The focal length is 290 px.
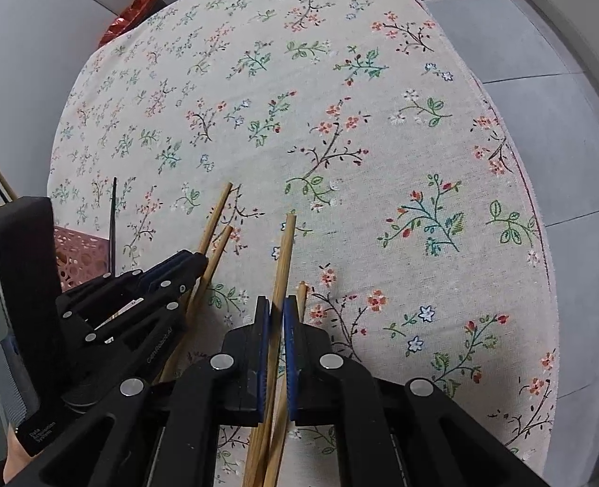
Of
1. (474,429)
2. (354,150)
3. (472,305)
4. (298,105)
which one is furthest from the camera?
(298,105)

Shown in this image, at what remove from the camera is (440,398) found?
6.5 cm

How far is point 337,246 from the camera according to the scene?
0.17 metres

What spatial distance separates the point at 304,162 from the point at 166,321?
133 mm

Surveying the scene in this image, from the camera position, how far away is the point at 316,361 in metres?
0.08

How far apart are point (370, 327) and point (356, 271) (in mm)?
34

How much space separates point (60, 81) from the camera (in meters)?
0.49

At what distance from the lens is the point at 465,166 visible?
0.14 m

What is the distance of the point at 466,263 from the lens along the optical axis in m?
0.14

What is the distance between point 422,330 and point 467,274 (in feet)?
0.13

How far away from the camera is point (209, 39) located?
27.1cm

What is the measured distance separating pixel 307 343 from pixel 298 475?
0.455 ft

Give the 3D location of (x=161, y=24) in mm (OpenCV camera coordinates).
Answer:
(-222, -364, 337)

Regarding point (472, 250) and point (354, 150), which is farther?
point (354, 150)

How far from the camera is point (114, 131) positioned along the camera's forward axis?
326 mm

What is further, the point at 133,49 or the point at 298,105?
the point at 133,49

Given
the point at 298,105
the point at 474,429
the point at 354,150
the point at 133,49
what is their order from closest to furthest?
the point at 474,429 → the point at 354,150 → the point at 298,105 → the point at 133,49

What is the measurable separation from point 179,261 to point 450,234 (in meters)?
0.18

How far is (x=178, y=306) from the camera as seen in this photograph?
5.66 inches

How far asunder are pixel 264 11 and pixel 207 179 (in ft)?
0.68

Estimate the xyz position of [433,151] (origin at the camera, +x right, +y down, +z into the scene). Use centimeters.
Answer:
(8.1, -5.4, 15.4)

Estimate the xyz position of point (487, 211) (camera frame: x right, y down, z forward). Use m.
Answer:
(0.105, -0.017, 0.135)

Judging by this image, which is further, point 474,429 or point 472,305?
point 472,305
